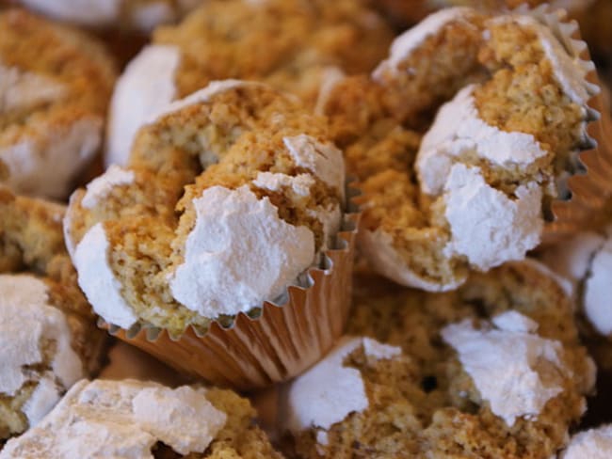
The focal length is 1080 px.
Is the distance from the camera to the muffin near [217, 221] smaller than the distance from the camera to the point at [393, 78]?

yep

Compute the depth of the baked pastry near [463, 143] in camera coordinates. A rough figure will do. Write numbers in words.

eighteen centimetres

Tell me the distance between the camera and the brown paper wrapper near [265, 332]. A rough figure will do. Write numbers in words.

seventeen centimetres

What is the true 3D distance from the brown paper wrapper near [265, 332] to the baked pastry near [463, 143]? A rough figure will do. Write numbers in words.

four centimetres

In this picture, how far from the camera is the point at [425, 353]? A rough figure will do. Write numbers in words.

nineteen centimetres

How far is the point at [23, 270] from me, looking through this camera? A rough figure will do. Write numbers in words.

nineteen centimetres

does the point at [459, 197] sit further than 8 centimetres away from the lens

yep

